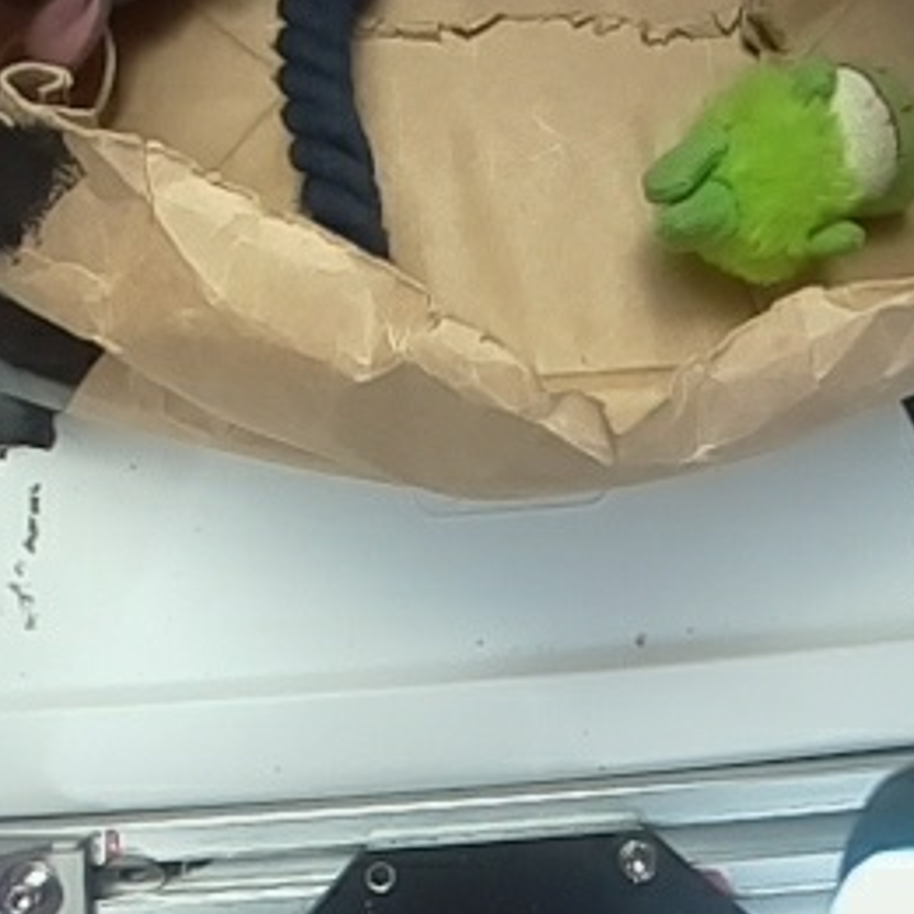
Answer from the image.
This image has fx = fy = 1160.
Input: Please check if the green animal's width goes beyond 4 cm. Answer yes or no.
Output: yes
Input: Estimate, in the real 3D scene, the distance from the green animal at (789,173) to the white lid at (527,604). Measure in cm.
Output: 11.7 cm
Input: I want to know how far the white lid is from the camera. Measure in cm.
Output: 28.3 cm
